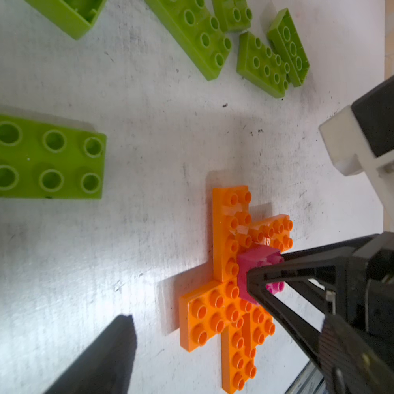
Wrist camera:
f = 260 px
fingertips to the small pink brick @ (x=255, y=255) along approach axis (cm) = 9.5
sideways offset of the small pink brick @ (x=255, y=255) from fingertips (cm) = 2.1 to the right
